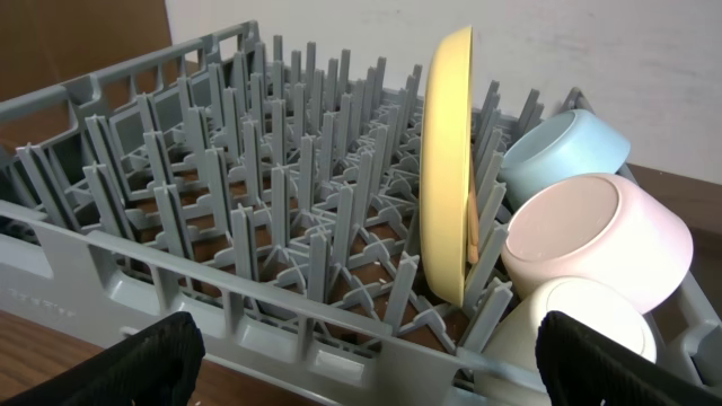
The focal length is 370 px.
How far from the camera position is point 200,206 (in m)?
0.335

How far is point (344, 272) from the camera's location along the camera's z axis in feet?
0.961

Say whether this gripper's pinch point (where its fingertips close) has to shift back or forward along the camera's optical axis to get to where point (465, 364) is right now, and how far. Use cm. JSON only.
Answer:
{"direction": "forward", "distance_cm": 5.9}

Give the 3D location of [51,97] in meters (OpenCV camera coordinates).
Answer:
(-0.258, -0.088, 0.299)

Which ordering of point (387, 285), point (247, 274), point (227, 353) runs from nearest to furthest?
point (227, 353) → point (247, 274) → point (387, 285)

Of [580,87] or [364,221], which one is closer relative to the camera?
[364,221]

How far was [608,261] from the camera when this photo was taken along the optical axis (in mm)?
213

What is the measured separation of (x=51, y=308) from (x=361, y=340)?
201mm

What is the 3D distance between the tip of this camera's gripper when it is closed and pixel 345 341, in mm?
174

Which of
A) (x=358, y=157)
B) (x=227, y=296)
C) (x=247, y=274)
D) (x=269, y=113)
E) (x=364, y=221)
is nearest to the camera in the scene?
(x=227, y=296)

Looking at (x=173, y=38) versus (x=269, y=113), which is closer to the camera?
(x=269, y=113)

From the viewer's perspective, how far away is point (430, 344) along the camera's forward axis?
10.39 inches

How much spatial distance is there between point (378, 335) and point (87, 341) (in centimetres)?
20.9

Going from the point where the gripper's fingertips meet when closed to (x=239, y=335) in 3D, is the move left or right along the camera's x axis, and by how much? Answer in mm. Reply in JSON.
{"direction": "left", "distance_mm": 64}

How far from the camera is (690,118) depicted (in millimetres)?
507

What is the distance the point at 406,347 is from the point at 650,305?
15.7cm

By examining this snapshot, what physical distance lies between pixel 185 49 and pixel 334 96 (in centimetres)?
19.5

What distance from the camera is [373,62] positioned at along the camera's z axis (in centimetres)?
57.8

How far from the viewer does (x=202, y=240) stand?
0.317 m

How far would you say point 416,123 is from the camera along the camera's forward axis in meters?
0.527

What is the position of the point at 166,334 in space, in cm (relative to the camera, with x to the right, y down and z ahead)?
(-4.4, 2.9, 8.0)

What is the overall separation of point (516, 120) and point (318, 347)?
1.603 ft

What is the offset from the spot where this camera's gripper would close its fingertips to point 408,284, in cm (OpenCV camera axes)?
(2.7, 1.3, 11.8)

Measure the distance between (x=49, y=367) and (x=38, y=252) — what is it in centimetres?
7.4

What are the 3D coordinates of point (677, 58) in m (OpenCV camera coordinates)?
(0.408, -0.190, 0.473)

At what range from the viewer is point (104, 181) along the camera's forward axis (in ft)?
0.795

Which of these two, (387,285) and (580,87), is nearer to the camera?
(387,285)
